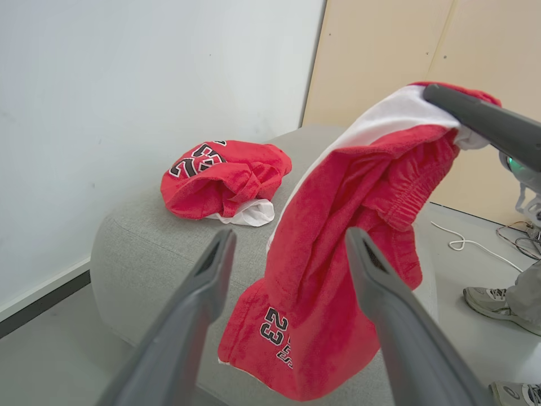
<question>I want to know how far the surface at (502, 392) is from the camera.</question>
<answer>From the look of it, the surface at (502, 392) is 53.4 cm from the camera.</answer>
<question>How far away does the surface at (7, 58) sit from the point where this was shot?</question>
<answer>In this image, the depth of the surface at (7, 58) is roughly 43.8 cm.</answer>
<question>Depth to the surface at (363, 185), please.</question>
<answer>The range from the camera to the surface at (363, 185) is 16.3 cm.</answer>
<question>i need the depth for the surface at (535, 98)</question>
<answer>The z-distance from the camera to the surface at (535, 98) is 112.6 cm.</answer>
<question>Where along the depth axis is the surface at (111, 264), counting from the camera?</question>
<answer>Relative to the camera, the surface at (111, 264) sits at a depth of 42.6 cm.</answer>
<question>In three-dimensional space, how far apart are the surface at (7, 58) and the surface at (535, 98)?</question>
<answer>The distance of the surface at (7, 58) from the surface at (535, 98) is about 174.5 cm.</answer>
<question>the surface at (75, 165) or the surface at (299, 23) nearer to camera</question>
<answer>Of the surface at (75, 165) and the surface at (299, 23), the shallower in depth is the surface at (75, 165).</answer>
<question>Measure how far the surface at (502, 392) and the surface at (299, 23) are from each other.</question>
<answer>The distance of the surface at (502, 392) from the surface at (299, 23) is about 150.7 cm.</answer>
